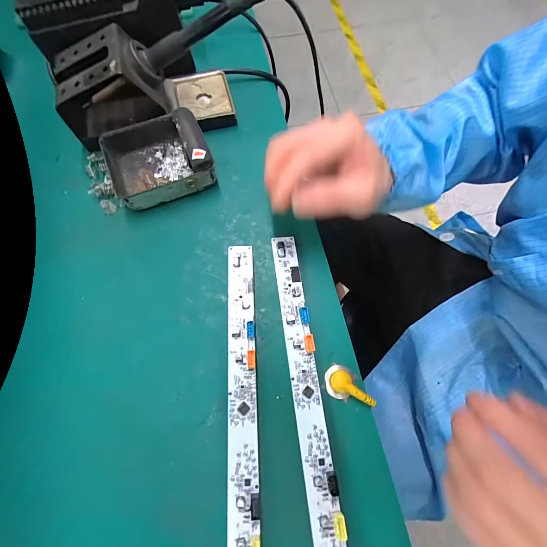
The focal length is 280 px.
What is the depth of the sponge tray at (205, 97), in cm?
31.3
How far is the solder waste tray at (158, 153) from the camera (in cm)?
27.4
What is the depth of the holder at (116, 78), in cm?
27.7
